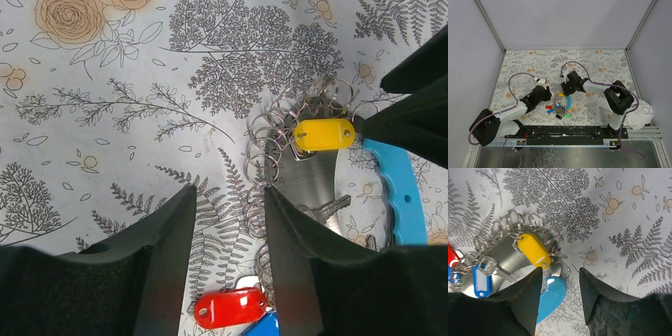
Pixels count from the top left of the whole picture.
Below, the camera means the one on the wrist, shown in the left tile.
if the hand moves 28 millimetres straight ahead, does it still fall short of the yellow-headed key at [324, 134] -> Yes.
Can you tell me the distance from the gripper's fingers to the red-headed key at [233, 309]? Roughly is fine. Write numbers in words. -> Ninety-three millimetres.
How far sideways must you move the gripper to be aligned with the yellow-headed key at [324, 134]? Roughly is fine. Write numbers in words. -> Right sixty-six millimetres.
